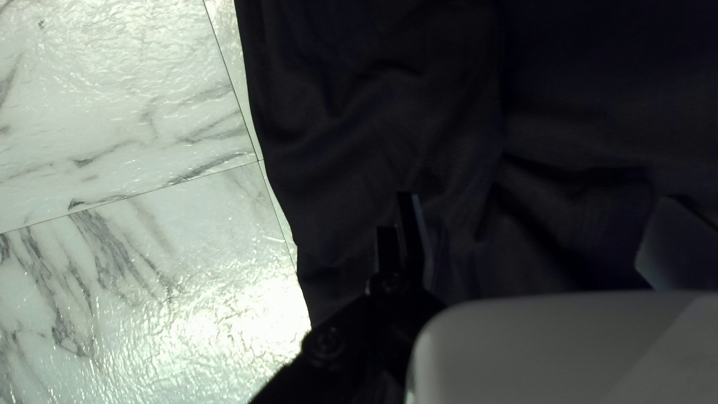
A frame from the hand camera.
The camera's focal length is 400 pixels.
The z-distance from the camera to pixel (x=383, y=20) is 21.5 cm.
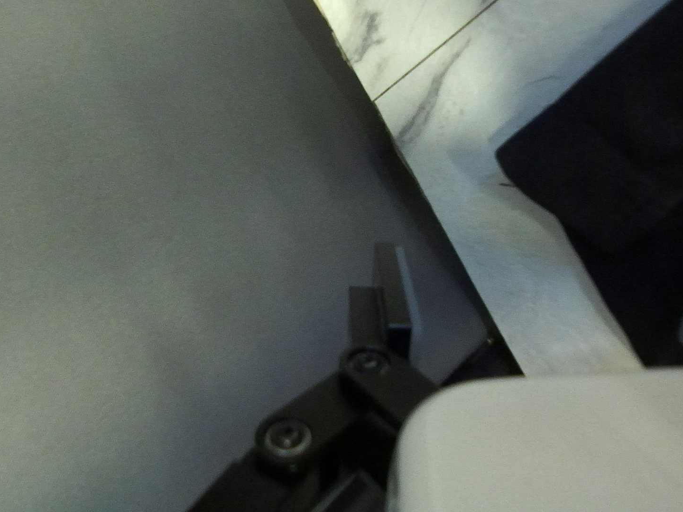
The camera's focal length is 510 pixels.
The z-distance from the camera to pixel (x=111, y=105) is 19.6 cm.
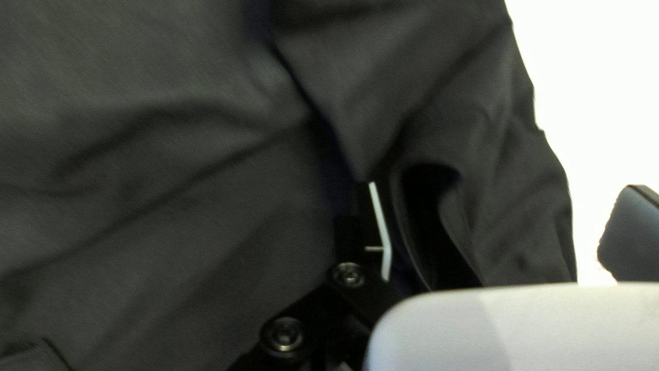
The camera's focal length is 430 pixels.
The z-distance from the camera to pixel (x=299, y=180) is 20.4 cm.
